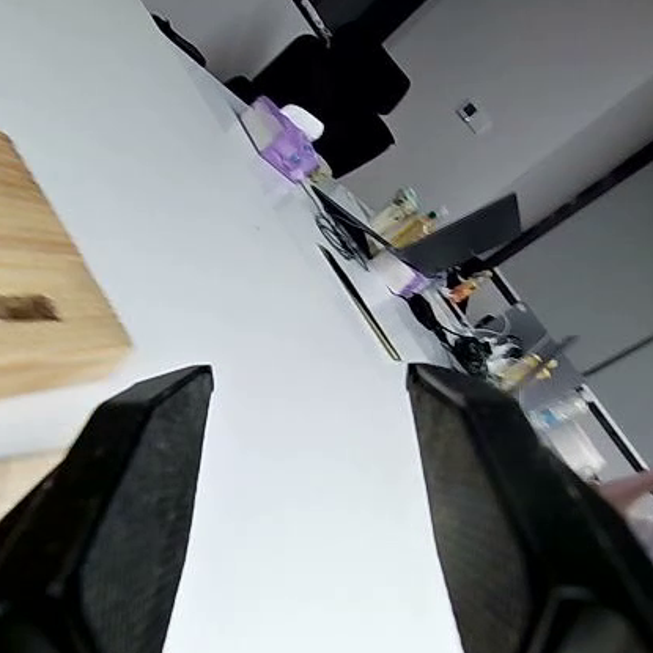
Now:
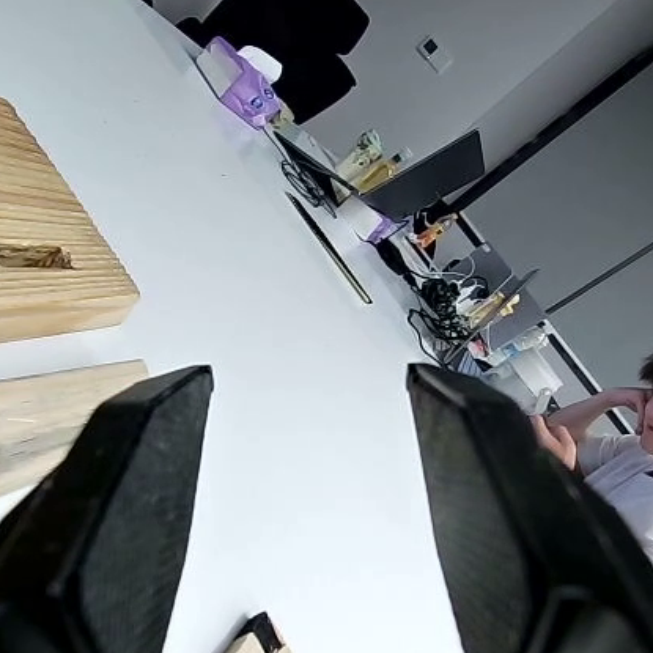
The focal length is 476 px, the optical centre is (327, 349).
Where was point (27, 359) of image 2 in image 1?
[10, 425]
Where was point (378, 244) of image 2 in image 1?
[409, 298]
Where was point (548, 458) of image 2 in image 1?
on the gripper
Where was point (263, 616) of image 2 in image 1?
out of view
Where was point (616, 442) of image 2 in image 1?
out of view
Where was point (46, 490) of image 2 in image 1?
on the gripper
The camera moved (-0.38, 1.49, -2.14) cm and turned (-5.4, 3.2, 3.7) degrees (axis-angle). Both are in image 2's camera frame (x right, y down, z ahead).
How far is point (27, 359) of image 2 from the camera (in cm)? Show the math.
In image 1: (10, 425)
Lens distortion: small
Without the rotation = (10, 425) rotated by (5.4, -3.2, -3.7) degrees = (-21, 403)
Parallax in x = -21 - 27 = -48 px
Pixels from centre = -21 - 327 = -348 px
Depth = (focal length · move right - pixels from centre · move ahead) / parallax = (476 · (-0.38) - (-348) · (-2.14)) / (-48) = (-180.88 - 744.72) / (-48) = -925.6 / (-48) = 19.3 cm
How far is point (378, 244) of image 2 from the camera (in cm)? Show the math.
In image 1: (409, 298)
Lens distortion: small
Without the rotation = (409, 298) rotated by (5.4, -3.2, -3.7) degrees = (378, 248)
Parallax in y = 248 - 244 = 4 px, too small to triangulate
Depth by eye ≈ 93.4 cm
